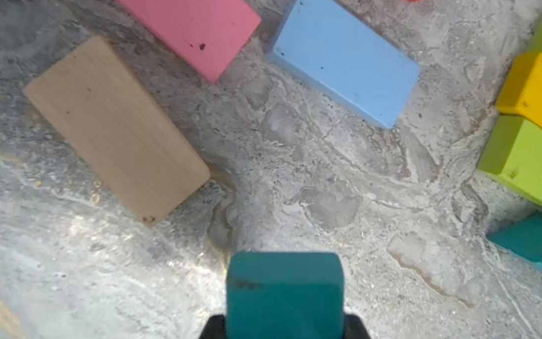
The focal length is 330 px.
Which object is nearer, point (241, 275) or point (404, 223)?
point (241, 275)

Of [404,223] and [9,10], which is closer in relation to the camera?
[9,10]

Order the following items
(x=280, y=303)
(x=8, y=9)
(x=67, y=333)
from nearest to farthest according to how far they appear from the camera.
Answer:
(x=280, y=303)
(x=8, y=9)
(x=67, y=333)

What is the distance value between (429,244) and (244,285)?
0.123 metres

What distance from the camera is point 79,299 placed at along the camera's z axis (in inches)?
5.55

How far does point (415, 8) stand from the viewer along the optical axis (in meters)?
0.147

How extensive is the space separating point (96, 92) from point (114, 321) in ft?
0.290

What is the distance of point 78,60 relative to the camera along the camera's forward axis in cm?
11.0

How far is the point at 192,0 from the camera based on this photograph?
0.114 m

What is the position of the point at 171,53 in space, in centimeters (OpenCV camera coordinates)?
(-3.8, -4.3, 13.0)

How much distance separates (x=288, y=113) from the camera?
0.144m

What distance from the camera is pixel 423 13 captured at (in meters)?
0.148

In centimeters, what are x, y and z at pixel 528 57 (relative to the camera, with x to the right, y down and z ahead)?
(12.7, -5.2, 15.5)

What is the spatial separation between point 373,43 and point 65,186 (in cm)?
13.1

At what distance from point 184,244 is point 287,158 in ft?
0.181

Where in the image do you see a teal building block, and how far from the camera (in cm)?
(284,298), 8.8 cm

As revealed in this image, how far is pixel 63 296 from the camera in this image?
5.48 inches

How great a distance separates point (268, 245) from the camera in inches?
6.04
